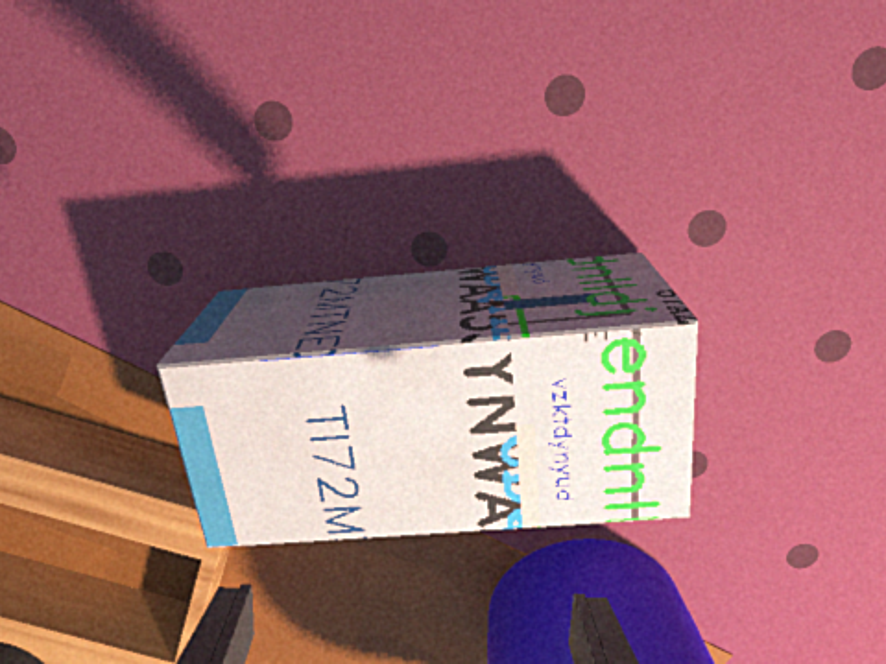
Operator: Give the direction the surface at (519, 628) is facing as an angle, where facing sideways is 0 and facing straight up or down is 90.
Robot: 3°
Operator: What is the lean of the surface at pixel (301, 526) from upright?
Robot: 90°
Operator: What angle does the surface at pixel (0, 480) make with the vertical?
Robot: 90°
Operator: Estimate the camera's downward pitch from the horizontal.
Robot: 67°
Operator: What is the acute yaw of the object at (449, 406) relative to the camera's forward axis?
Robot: 84°
